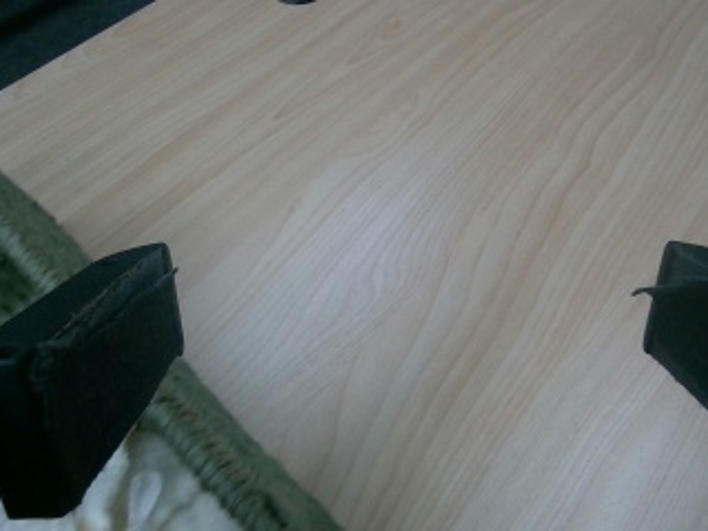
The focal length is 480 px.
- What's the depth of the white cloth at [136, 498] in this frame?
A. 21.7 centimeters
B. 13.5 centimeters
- A. 21.7 centimeters
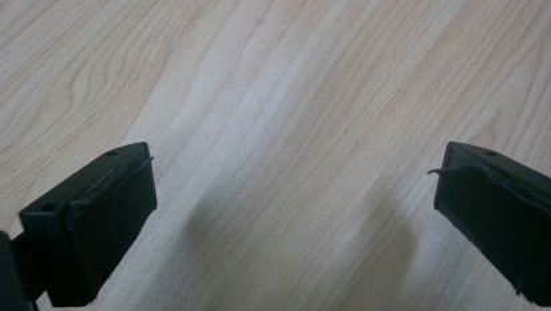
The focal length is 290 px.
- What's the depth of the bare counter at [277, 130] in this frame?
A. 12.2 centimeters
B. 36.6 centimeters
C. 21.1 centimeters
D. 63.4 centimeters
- A. 12.2 centimeters
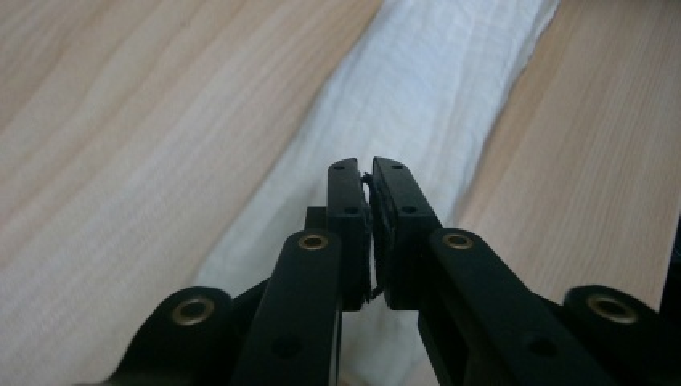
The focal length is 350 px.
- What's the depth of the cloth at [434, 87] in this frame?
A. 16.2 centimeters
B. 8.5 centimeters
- A. 16.2 centimeters
